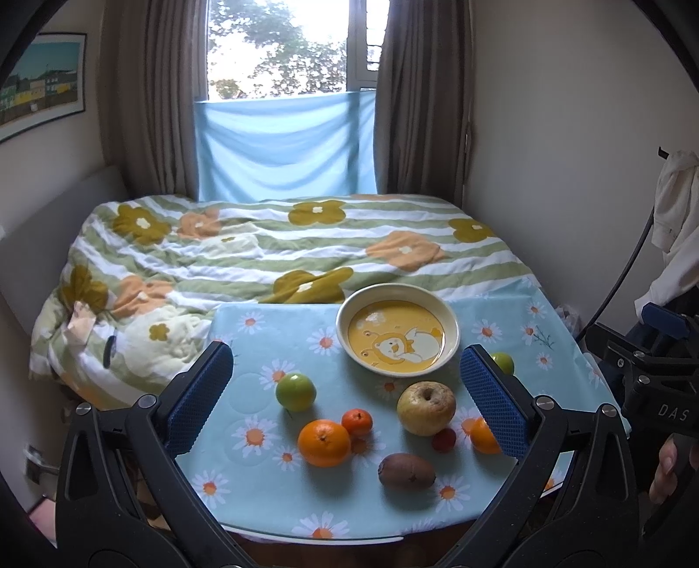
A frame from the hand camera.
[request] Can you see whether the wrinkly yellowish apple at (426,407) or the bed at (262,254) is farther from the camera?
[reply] the bed
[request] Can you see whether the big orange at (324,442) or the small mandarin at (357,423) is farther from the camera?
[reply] the small mandarin
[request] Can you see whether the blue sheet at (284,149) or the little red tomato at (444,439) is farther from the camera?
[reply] the blue sheet
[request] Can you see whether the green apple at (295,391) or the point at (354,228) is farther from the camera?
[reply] the point at (354,228)
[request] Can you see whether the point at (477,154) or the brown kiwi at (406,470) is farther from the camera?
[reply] the point at (477,154)
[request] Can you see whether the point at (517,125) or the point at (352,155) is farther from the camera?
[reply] the point at (352,155)
